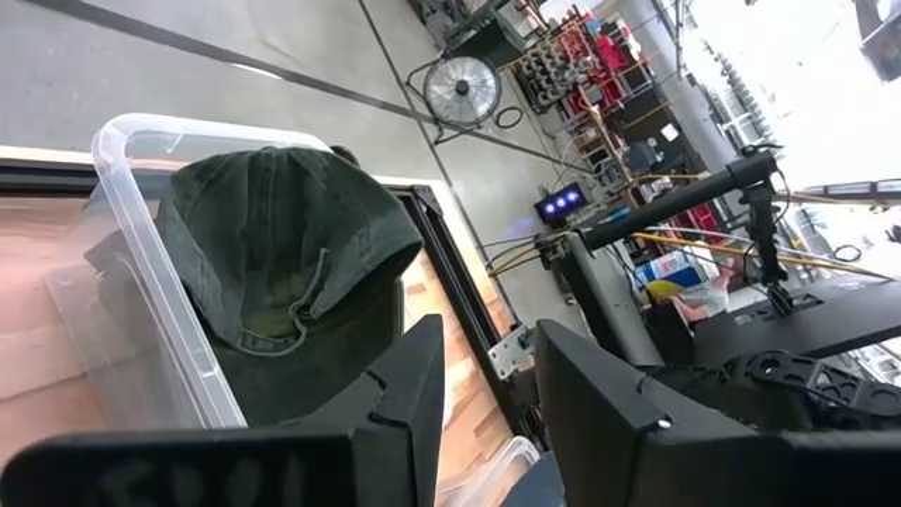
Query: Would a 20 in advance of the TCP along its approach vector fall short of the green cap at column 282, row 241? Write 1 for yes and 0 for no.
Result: 0
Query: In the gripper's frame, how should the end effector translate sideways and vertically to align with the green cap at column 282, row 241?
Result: 14.1 cm left and 5.0 cm down
